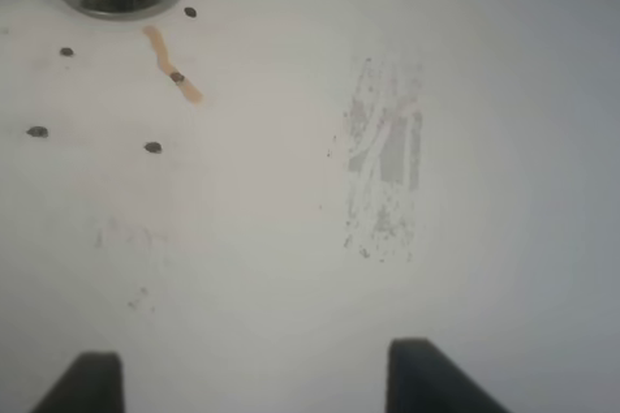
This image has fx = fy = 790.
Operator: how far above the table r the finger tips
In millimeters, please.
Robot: Approximately 259 millimetres
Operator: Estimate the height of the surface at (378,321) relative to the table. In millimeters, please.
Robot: Approximately 0 millimetres
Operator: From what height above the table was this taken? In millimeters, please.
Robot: Approximately 371 millimetres
